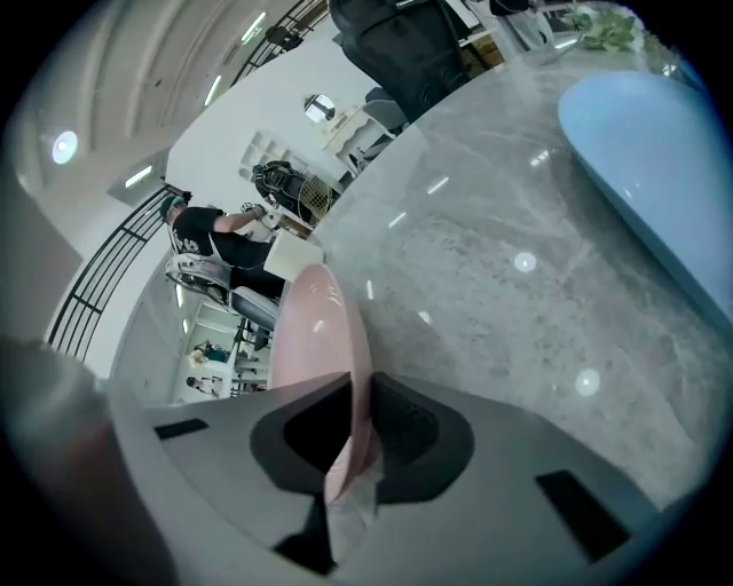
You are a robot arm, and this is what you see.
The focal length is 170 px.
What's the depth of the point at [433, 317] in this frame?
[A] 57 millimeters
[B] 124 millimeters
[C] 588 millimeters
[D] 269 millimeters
[B] 124 millimeters
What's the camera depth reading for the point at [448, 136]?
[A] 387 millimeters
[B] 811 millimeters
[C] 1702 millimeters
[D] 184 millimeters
[D] 184 millimeters
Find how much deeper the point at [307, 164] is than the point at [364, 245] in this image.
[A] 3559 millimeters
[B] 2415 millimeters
[B] 2415 millimeters
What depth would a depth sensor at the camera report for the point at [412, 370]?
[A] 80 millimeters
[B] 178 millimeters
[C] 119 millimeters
[C] 119 millimeters
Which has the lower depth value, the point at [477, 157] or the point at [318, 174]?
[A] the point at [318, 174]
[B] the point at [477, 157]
[B] the point at [477, 157]
